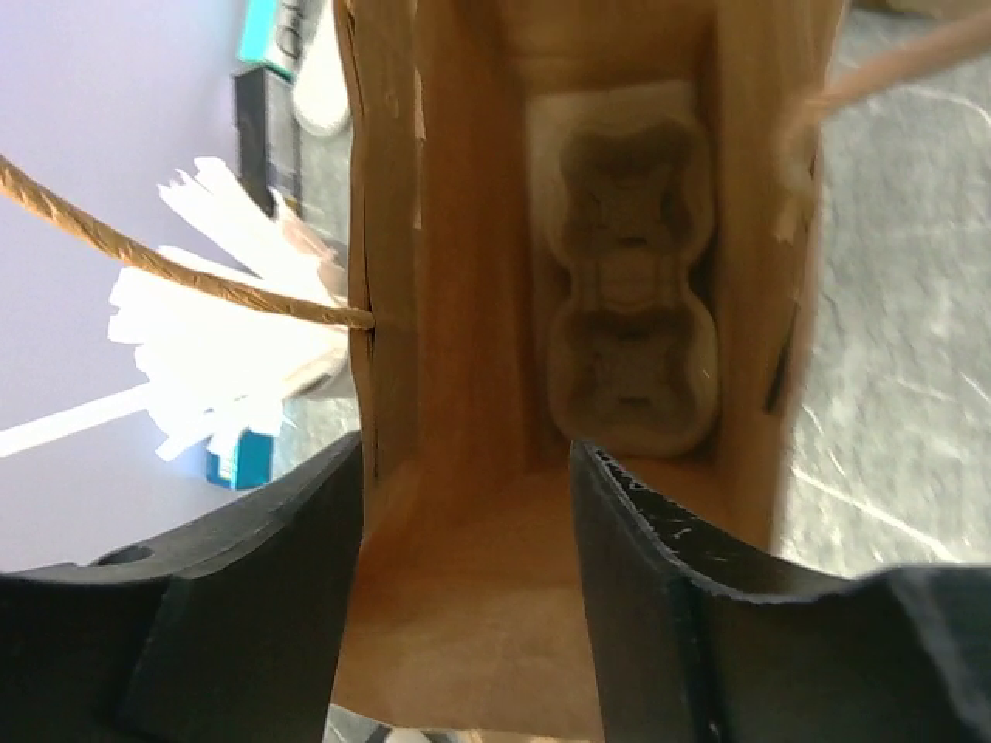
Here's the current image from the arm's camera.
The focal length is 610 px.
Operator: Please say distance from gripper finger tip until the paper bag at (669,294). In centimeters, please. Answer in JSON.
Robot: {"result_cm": 27.1}
